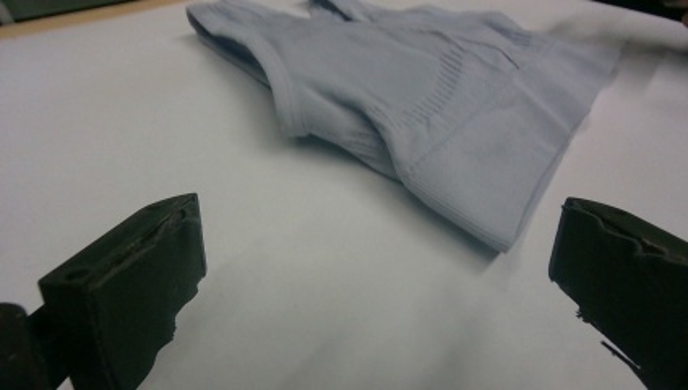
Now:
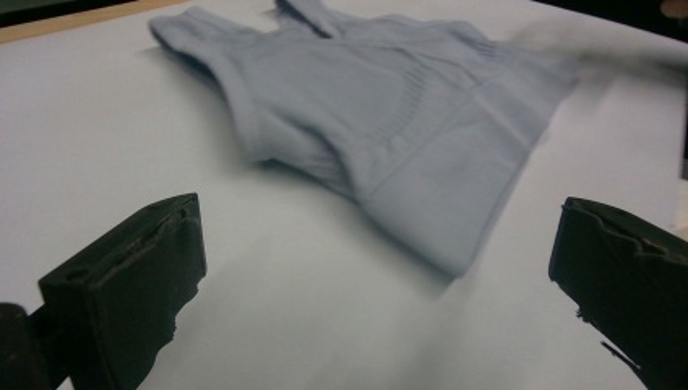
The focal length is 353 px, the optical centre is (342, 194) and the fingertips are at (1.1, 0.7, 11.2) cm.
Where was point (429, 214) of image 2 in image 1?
[471, 190]
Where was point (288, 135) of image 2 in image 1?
[327, 110]
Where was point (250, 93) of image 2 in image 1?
[288, 70]
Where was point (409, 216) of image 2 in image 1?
[451, 191]
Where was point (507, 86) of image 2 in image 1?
[545, 73]
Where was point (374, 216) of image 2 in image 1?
[414, 190]
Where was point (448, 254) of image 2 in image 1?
[492, 229]
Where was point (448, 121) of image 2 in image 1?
[487, 102]
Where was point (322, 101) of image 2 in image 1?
[359, 80]
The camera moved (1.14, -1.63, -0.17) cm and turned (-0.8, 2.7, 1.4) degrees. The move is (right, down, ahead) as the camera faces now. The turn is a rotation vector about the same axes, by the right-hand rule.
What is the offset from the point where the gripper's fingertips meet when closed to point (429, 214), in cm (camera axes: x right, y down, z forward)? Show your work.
Match in image 1: (471, 190)
Lens distortion: small
Without the rotation = (471, 190) rotated by (0.8, -2.7, -1.4) degrees = (452, 182)
Disparity in y = 182 - 214 = -32 px
Pixels from centre = 182 - 194 = -12 px
Depth = (focal length * move down - pixels from centre * move ahead) / disparity = (353 * (-1.63) - (-12) * (-0.17)) / (-32) = (-575.39 - 2.04) / (-32) = -577.43 / (-32) = 18.0 cm
Right of the camera = (x - centre x) * depth / focal length = (429 - 342) * 18.0 / 353 = 4.4 cm
Down from the camera = (y - centre y) * depth / focal length = (214 - 194) * 18.0 / 353 = 1.0 cm
From the fingertips = (right, down, depth) - fingertips = (4.4, 1.0, 18.0) - (1.1, 0.7, 11.2) = (3.3, 0.3, 6.8) cm
Would the fingertips close on that exact spot? no
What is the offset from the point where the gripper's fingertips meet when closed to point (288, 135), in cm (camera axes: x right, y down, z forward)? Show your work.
Match in image 1: (327, 110)
Lens distortion: small
Without the rotation = (327, 110) rotated by (0.8, -2.7, -1.4) degrees = (308, 105)
Disparity in y = 105 - 135 = -30 px
Pixels from centre = 105 - 194 = -89 px
Depth = (focal length * move down - pixels from centre * move ahead) / disparity = (353 * (-1.63) - (-89) * (-0.17)) / (-30) = (-575.39 - 15.13) / (-30) = -590.52 / (-30) = 19.7 cm
Right of the camera = (x - centre x) * depth / focal length = (288 - 342) * 19.7 / 353 = -3.0 cm
Down from the camera = (y - centre y) * depth / focal length = (135 - 194) * 19.7 / 353 = -3.3 cm
From the fingertips = (right, down, depth) - fingertips = (-3.0, -3.3, 19.7) - (1.1, 0.7, 11.2) = (-4.1, -4.0, 8.5) cm
Would the fingertips close on that exact spot? no
